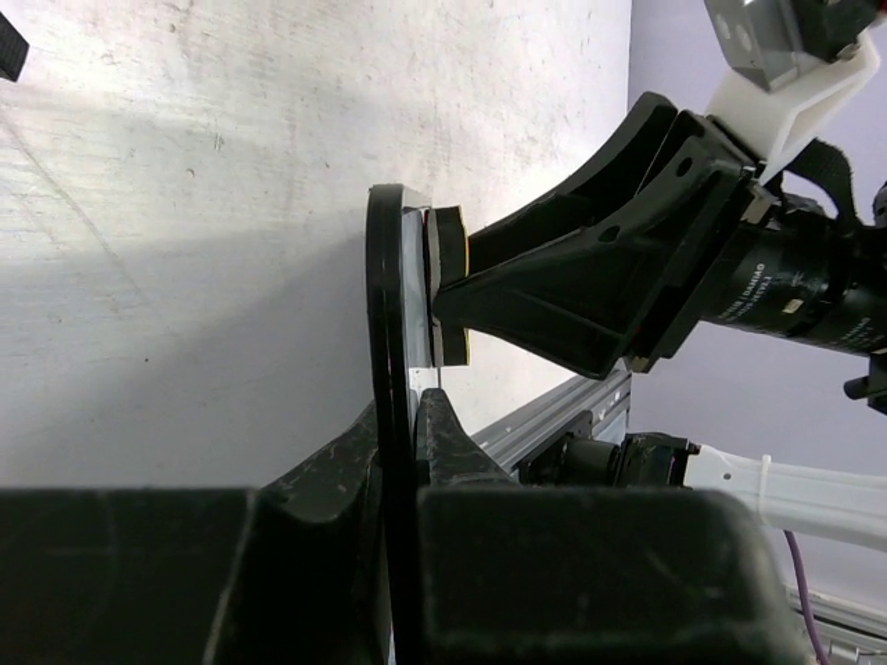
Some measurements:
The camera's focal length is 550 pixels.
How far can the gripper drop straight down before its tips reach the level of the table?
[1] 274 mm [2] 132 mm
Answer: 2
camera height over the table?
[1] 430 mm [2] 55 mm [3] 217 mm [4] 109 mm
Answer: 3
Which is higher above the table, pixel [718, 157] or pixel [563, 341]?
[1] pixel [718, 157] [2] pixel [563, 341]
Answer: 1
